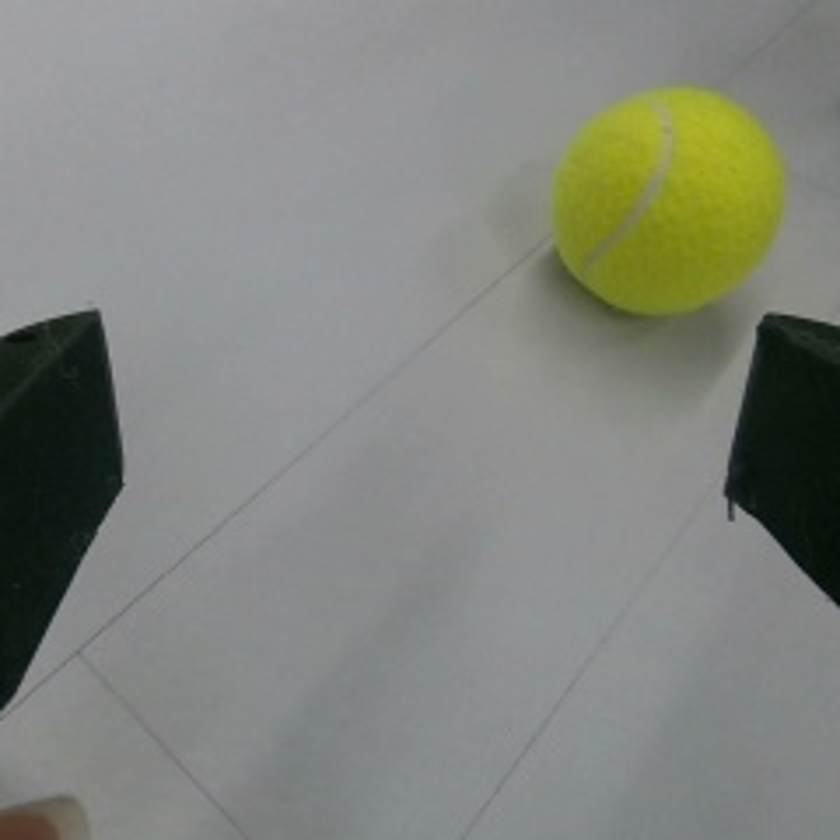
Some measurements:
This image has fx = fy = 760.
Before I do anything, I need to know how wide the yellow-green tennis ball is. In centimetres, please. 6.3
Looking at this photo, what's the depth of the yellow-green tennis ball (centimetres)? 20.4
